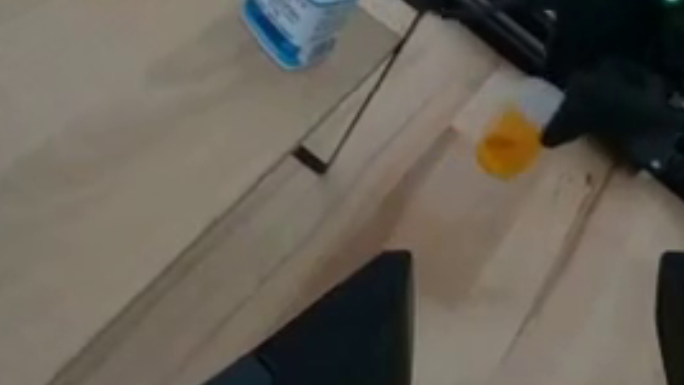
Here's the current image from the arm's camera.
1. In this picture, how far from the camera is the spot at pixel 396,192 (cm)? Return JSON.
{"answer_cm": 64.0}
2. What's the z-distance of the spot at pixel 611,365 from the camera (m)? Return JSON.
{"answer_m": 0.618}
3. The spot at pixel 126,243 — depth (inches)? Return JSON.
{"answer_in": 14.9}
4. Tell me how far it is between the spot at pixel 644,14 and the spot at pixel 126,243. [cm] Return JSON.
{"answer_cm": 31.9}
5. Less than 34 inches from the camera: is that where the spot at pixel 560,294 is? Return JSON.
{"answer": true}
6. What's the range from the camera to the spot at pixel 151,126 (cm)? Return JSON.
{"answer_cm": 41.5}
